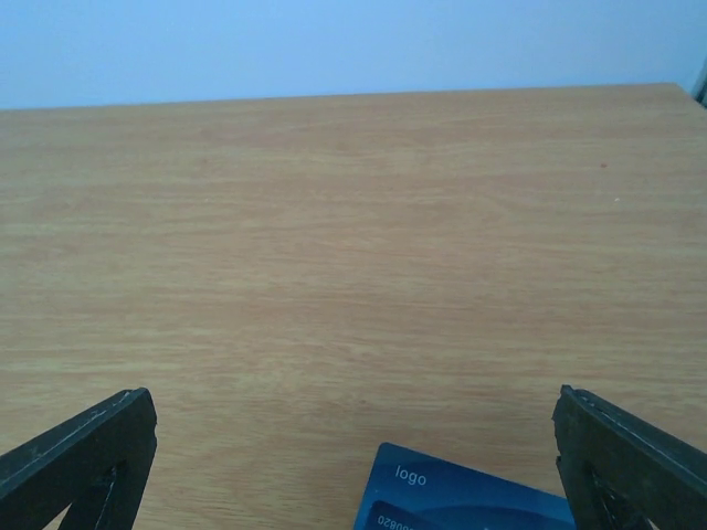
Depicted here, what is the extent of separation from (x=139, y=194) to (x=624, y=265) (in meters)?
0.324

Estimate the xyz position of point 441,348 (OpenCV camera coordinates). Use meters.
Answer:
(0.043, 0.041, 0.206)

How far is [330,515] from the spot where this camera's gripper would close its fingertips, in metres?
0.085

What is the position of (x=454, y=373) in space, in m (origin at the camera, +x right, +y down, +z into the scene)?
(0.047, 0.050, 0.195)

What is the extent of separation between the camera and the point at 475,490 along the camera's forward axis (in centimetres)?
15.8

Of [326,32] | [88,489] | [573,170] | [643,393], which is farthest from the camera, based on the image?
[326,32]

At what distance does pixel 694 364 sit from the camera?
0.190 m

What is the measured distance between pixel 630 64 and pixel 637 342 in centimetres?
31.2

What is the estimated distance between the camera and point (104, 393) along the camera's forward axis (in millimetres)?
200

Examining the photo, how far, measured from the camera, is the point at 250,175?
331 millimetres

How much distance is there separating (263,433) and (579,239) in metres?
0.204

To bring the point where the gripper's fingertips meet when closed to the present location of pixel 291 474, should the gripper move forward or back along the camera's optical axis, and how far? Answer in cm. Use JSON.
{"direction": "forward", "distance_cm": 7.3}

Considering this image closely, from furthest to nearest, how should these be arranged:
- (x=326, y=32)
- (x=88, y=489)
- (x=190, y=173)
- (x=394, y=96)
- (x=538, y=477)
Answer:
(x=394, y=96) > (x=326, y=32) > (x=190, y=173) > (x=538, y=477) > (x=88, y=489)

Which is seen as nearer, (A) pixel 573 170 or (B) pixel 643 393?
(B) pixel 643 393

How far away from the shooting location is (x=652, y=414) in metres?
0.175

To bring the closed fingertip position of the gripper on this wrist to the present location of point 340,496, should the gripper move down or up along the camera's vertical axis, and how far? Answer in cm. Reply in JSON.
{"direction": "down", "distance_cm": 5.4}

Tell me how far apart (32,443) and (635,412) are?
7.95 inches

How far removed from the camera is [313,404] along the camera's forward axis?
189mm

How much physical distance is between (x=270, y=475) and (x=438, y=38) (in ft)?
1.229

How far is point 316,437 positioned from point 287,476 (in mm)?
18

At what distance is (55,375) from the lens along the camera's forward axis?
209 millimetres

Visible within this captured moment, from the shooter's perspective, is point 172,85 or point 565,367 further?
point 172,85

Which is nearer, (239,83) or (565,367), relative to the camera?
(565,367)

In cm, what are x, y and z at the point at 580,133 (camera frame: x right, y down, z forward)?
(18.4, -10.3, 34.5)

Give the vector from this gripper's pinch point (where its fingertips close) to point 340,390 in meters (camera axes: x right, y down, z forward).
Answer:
(-0.005, 0.023, 0.098)

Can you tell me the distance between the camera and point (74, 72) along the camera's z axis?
43.1cm

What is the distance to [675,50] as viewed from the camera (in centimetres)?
37.8
